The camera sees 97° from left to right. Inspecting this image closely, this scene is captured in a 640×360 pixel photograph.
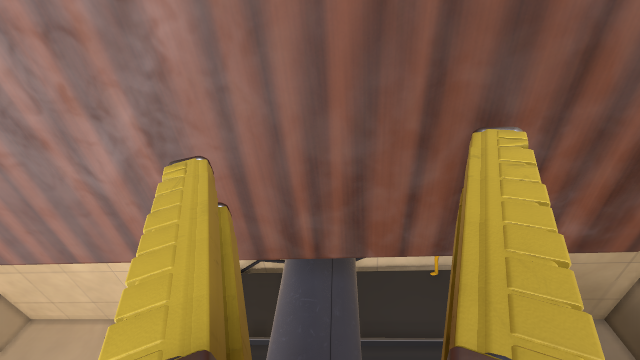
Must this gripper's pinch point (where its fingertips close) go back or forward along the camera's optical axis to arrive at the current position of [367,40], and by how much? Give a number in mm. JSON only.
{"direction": "forward", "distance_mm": 66}

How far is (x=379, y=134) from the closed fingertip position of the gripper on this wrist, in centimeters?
12.5

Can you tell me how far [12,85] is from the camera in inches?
9.76

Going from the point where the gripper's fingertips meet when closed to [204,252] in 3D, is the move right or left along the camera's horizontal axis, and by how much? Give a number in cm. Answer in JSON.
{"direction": "left", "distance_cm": 4.4}

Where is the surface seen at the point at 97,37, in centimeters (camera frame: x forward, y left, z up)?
(22.2, 17.4, 11.1)

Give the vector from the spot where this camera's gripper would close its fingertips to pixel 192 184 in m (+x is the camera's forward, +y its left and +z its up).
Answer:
(-0.029, 0.062, -0.003)

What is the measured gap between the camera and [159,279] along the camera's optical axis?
0.254ft

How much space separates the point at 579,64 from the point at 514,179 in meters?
0.201

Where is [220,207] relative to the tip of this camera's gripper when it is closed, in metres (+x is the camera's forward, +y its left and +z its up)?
(0.008, 0.063, -0.016)

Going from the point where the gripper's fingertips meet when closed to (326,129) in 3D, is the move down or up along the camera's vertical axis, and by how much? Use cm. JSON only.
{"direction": "up", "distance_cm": 4.5}

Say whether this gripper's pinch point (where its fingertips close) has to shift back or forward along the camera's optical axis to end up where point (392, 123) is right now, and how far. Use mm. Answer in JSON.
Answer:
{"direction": "forward", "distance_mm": 103}

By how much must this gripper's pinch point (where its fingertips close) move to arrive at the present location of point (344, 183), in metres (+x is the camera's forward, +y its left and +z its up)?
(0.142, -0.016, -0.004)

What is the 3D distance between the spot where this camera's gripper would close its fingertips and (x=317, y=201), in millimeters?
159

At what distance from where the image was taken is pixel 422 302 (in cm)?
125.9

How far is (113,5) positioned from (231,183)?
169mm

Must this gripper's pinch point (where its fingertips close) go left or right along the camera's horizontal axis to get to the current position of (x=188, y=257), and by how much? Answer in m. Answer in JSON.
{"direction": "left", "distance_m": 0.048}

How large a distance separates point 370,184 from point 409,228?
77 millimetres

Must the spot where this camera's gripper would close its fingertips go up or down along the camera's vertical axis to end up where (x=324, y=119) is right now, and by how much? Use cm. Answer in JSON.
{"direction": "up", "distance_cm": 5.3}

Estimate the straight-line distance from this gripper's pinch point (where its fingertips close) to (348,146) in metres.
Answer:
0.123

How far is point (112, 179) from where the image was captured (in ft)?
0.989
